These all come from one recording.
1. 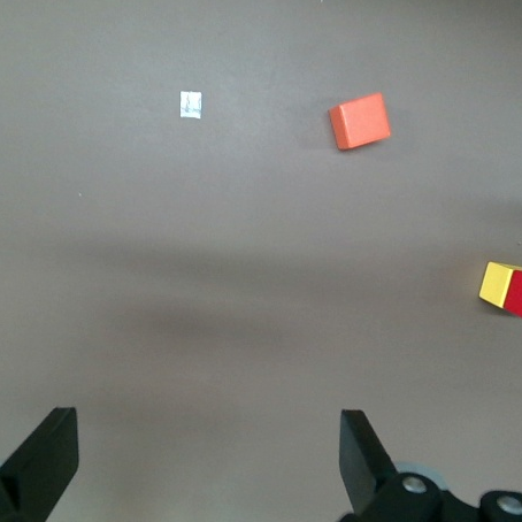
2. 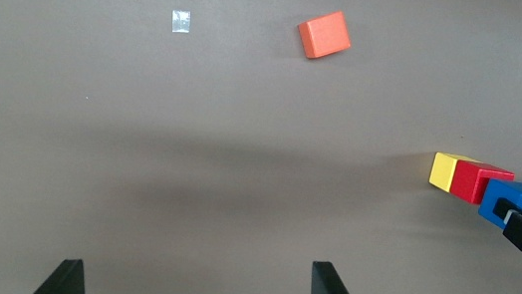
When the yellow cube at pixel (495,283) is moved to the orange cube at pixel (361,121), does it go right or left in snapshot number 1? left
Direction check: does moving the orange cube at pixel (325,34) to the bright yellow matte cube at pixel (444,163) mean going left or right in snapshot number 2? right
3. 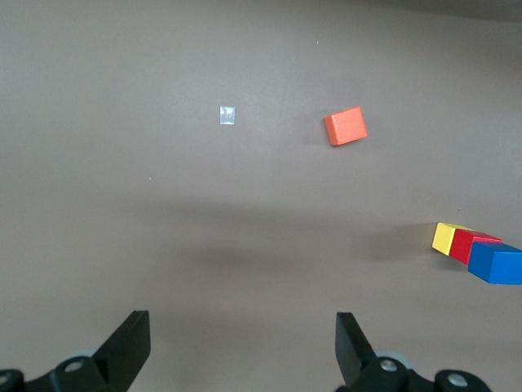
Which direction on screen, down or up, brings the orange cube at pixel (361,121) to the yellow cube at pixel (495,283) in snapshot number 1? down
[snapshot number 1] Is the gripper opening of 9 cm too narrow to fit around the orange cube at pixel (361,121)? No
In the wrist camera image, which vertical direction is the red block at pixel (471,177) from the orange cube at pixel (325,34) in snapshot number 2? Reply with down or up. down
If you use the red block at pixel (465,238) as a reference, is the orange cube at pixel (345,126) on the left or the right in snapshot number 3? left
